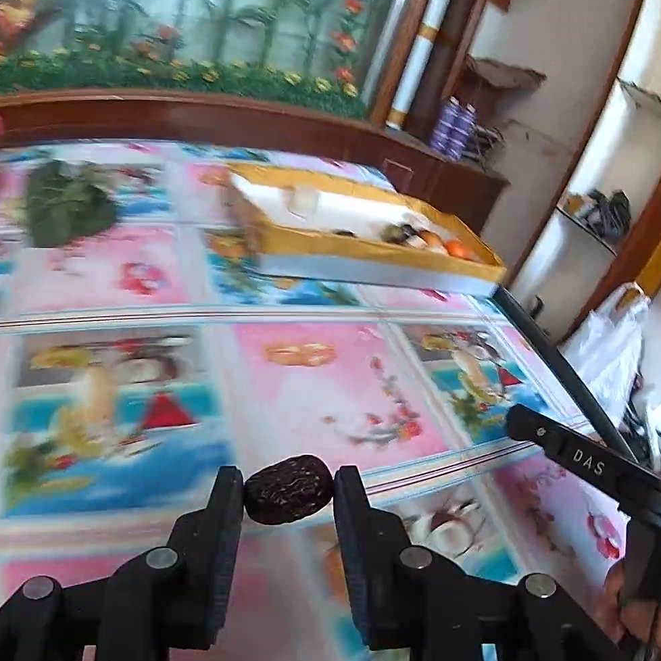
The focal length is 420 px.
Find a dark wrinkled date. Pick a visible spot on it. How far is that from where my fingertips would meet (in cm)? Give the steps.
Where the fingertips would meet: pixel (287, 477), depth ≈ 13.1 cm
Dark wrinkled date: pixel (288, 494), depth ≈ 12.0 cm
Ahead = object depth - fingertip depth = 12.0 - 13.1 = -1.1 cm
Right of the fingertips ≈ 0.0 cm
Down from the fingertips ≈ 0.3 cm
Total distance = √(ahead² + right² + down²) = √((-1.1)² + 0.0² + 0.3²) = 1.1 cm
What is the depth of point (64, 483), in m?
0.179
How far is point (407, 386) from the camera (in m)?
0.296
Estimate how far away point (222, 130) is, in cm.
112.8
